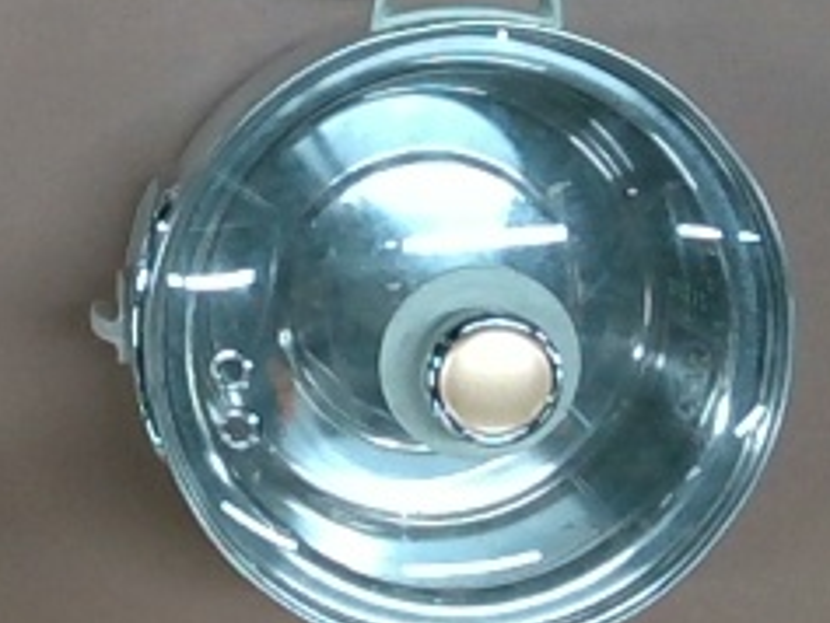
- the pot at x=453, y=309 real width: 24.2 cm
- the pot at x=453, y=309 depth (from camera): 46.9 cm
